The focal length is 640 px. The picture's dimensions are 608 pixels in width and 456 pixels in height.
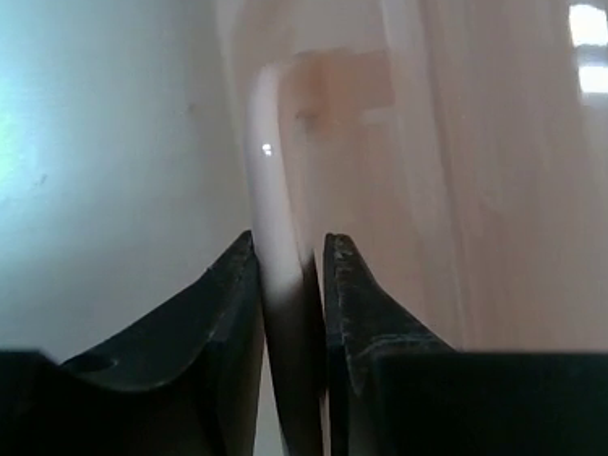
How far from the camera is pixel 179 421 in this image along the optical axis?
59 millimetres

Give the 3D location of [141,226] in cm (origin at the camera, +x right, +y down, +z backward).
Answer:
(-8.7, -0.1, -34.4)

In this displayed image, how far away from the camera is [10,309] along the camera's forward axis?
12.44 inches

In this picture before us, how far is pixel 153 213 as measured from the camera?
0.35 m

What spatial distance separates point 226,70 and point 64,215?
0.12 metres

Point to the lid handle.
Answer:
[273, 146]

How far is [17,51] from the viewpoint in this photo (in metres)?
0.31

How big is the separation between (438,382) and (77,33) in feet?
1.10

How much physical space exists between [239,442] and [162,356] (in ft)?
0.08

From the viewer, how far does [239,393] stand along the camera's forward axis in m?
0.10

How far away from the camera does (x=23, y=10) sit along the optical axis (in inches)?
12.33

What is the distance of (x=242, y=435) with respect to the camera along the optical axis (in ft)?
0.34

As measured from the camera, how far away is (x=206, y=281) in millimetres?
112

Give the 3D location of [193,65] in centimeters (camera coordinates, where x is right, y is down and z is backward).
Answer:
(-6.2, -9.1, -35.4)

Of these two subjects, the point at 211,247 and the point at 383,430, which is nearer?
the point at 383,430

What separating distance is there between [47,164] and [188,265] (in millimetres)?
91

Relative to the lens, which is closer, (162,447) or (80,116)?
(162,447)

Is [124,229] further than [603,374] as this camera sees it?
Yes
